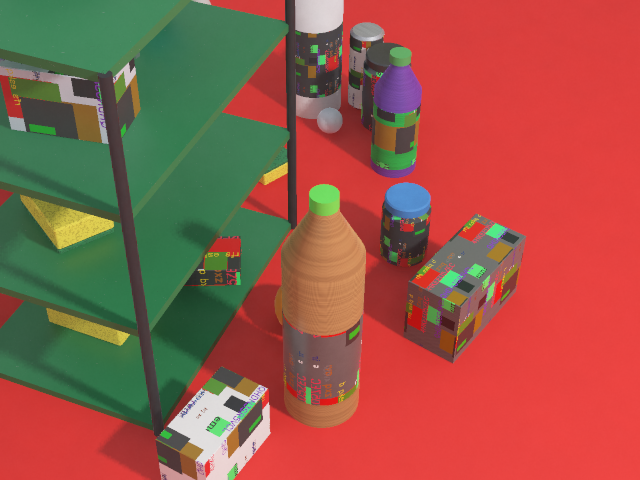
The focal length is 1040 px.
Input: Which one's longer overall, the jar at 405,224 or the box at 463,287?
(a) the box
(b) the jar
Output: a
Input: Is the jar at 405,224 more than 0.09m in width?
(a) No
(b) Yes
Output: a
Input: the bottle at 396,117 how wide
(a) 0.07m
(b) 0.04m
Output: a
